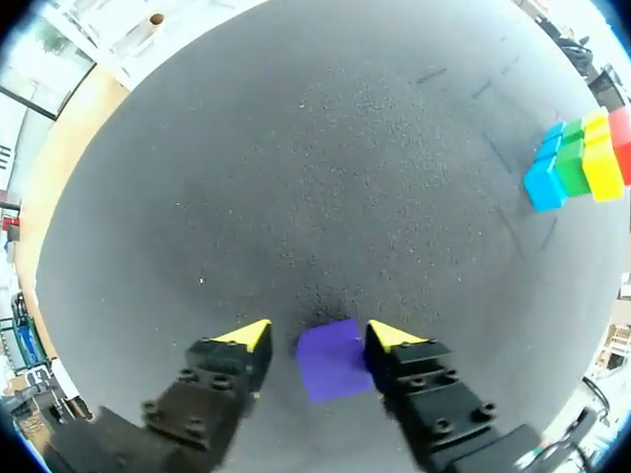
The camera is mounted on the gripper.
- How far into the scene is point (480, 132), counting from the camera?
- Its depth is about 12.4 cm.
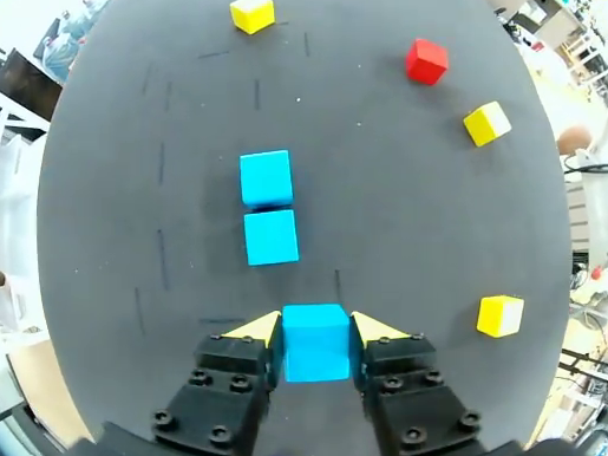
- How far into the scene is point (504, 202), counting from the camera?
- Its depth is about 18.1 cm.
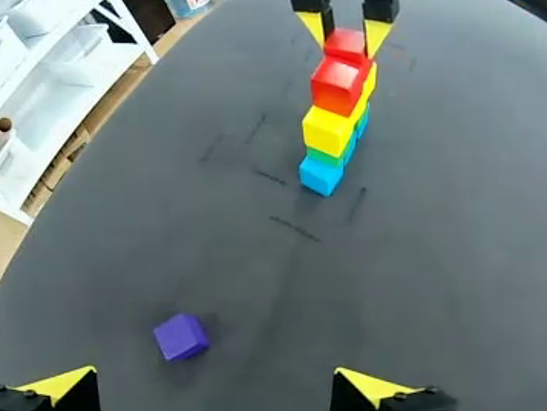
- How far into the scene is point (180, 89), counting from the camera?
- Its depth is about 40.2 cm.
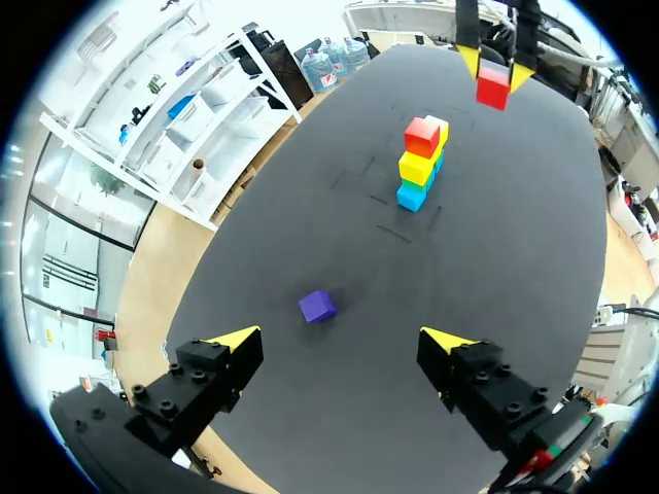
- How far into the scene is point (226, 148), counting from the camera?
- Its depth is about 153.2 cm.
